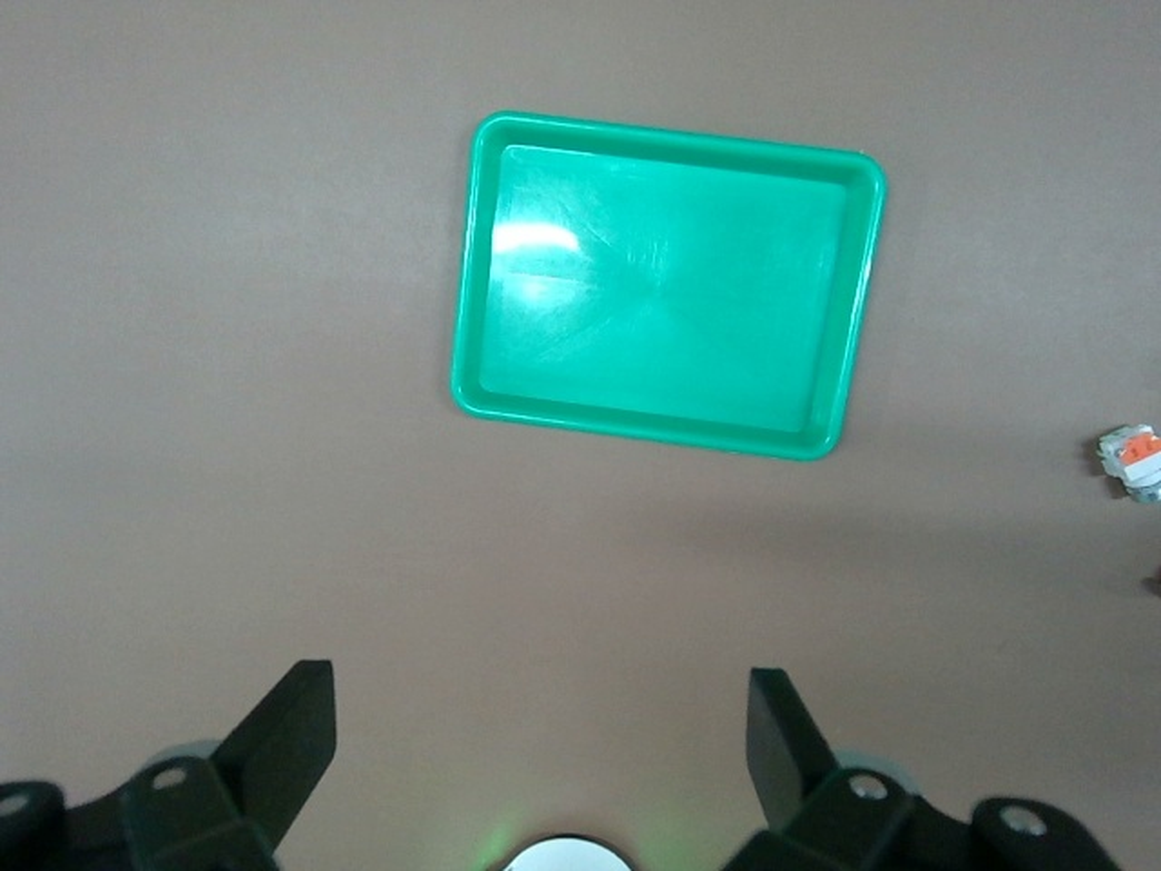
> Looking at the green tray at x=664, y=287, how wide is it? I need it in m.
The true width of the green tray at x=664, y=287 is 0.336 metres.
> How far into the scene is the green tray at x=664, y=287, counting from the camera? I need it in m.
The depth of the green tray at x=664, y=287 is 0.609 metres.
